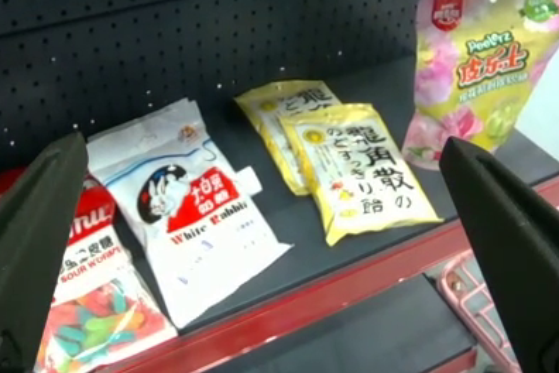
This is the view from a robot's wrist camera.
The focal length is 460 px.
Planning a pinch grasp on the white snack bag at pixel (158,164): how wide is it? Give it in centimeters. Digits only.
12.2

Compute the real length of the white snack bag at pixel (158,164). Give it in centimeters. Digits only.
21.5

Need depth of the white snack bag at pixel (158,164) from the camera. Give it in centimeters. Digits only.
50.1

